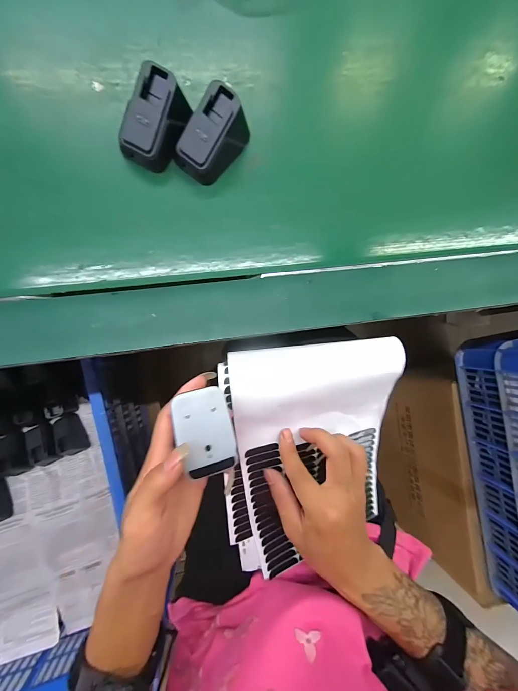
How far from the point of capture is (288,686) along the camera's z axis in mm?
230

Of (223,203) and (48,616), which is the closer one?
(48,616)

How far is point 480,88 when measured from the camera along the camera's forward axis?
2.851 ft

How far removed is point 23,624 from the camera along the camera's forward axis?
51.2 centimetres

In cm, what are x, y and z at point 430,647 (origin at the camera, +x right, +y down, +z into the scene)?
(15.3, 26.9, 26.5)

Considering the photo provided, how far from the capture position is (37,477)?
20.63 inches

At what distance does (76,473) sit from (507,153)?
1.402 meters

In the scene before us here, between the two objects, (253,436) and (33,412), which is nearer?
(253,436)

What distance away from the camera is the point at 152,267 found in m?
0.261

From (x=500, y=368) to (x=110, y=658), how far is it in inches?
26.82

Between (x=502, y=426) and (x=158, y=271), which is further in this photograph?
(x=502, y=426)

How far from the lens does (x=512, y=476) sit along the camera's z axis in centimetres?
56.4

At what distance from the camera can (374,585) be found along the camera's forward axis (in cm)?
27.8

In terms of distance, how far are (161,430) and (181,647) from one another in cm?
26.7

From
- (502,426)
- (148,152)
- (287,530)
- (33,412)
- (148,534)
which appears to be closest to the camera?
(148,534)

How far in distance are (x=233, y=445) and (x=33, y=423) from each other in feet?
1.458

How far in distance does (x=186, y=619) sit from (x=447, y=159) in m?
1.411

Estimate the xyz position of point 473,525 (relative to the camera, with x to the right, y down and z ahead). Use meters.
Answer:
(0.465, 0.391, 0.645)

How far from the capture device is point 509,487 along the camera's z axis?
22.97 inches

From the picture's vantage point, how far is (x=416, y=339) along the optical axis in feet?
2.946

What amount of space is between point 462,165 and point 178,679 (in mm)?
1428

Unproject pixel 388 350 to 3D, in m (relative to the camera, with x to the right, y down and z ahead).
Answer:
(0.126, 0.005, 0.290)

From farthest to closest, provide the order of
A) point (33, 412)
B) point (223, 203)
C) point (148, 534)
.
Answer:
point (223, 203), point (33, 412), point (148, 534)
